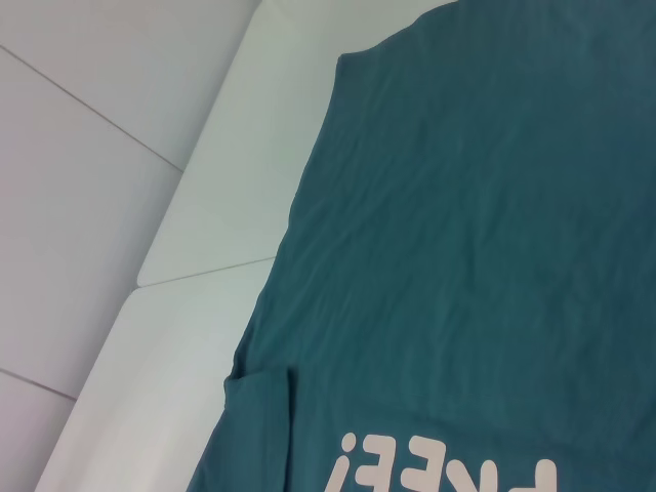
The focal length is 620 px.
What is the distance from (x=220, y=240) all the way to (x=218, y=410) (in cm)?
25.2

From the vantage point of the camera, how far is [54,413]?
863mm

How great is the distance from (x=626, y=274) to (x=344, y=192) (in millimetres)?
314

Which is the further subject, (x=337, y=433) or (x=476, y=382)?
(x=337, y=433)

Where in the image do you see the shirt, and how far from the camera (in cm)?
(492, 205), 46.5 cm

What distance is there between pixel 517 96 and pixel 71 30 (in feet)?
2.33

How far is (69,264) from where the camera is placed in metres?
0.89

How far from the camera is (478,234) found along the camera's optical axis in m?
0.46

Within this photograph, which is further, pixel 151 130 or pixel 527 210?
pixel 151 130

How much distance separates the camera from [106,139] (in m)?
0.95

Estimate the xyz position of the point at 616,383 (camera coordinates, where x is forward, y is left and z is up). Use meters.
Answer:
(0.331, -0.149, -0.071)

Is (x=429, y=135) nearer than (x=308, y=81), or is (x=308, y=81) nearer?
(x=429, y=135)

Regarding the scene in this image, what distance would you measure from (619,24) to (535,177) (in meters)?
0.14

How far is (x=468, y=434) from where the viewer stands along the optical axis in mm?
380

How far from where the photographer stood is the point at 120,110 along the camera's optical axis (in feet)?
3.17

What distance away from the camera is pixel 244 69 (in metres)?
1.05

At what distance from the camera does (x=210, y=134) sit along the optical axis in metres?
1.01

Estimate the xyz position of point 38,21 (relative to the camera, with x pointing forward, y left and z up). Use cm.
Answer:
(89.5, 42.2, 32.6)
